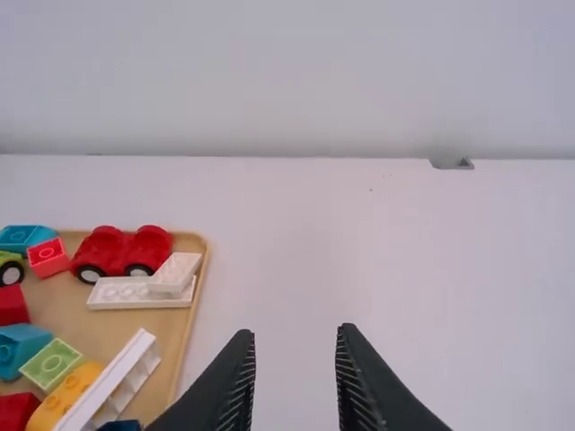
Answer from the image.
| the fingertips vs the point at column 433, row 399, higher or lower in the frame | higher |
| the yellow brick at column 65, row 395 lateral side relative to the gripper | left |
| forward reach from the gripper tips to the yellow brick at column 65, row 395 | 4.0 inches |
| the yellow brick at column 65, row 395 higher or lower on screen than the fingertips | lower |
